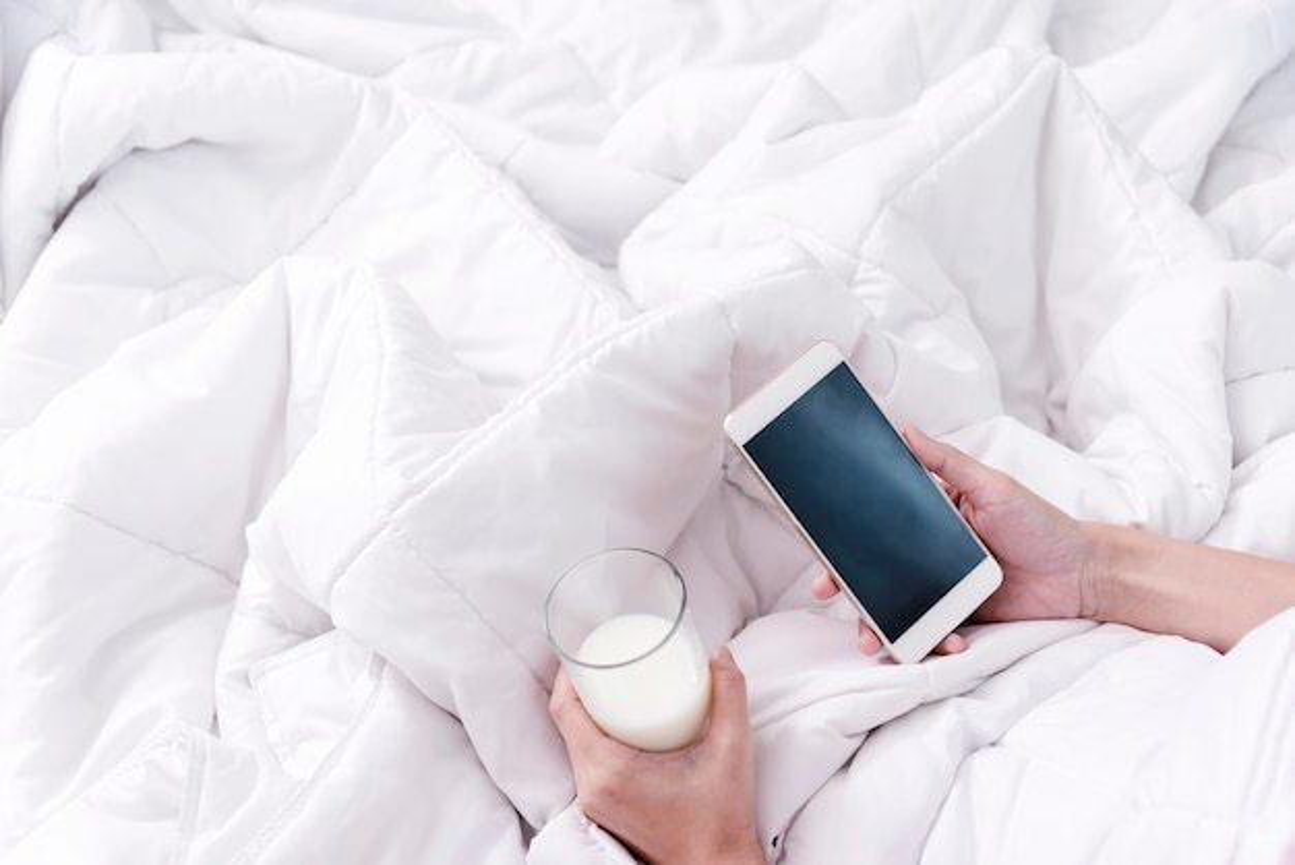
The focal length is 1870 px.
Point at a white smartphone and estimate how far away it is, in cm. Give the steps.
Pixel: (865, 503)
Opposite edges: (774, 379), (952, 628)
Size in pixels = √((952 − 774)² + (628 − 379)²) = 306 px
Actual size ≈ 14.9 cm
Distance from the camera = focal length × actual size / size in pixels = 1870 × 14.9 / 306 = 91.1 cm
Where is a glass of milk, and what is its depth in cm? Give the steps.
Pixel: (631, 648)
Opposite edges: (592, 555), (675, 748)
Size in pixels = √((675 − 592)² + (748 − 555)²) = 210 px
Actual size ≈ 9.5 cm
Distance from the camera = focal length × actual size / size in pixels = 1870 × 9.5 / 210 = 84.6 cm
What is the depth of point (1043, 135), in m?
1.093
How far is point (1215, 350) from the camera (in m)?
0.990
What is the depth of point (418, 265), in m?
1.084
